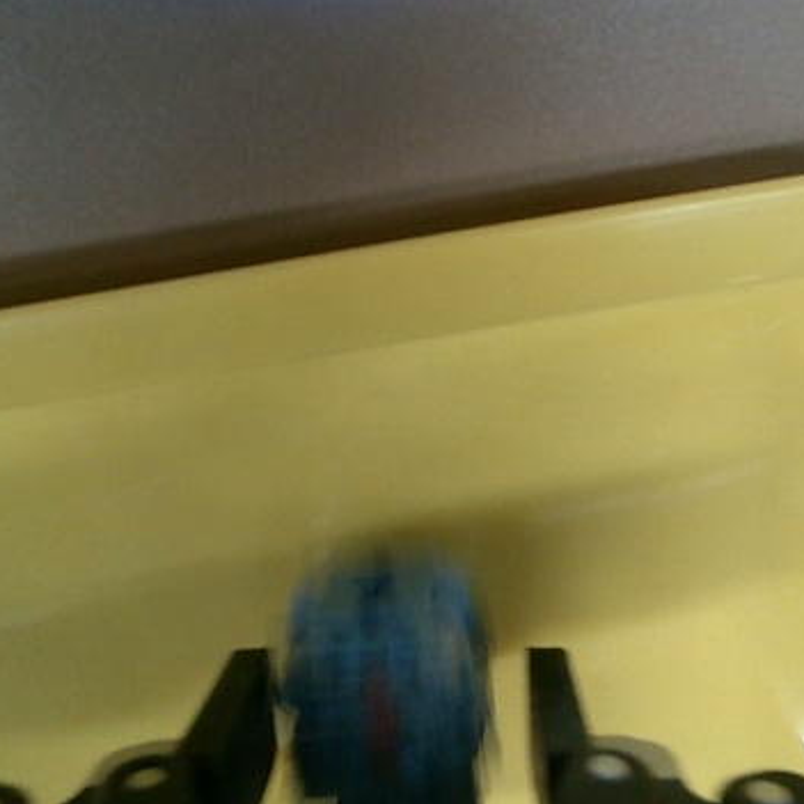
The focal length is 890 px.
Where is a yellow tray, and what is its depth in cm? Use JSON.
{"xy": [635, 253], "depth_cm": 12.2}
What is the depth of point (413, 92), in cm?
13.5
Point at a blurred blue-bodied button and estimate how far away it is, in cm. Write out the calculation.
Position in the image: (383, 699)
Edge pixels: (294, 734), (484, 734)
Size in the image = 484 - 294 = 190 px
Physical size ≈ 3.1 cm
Distance = focal length * physical size / size in the image = 890 * 3.1 / 190 = 14.5 cm
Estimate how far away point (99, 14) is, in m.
0.13
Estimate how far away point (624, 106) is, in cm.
13.7
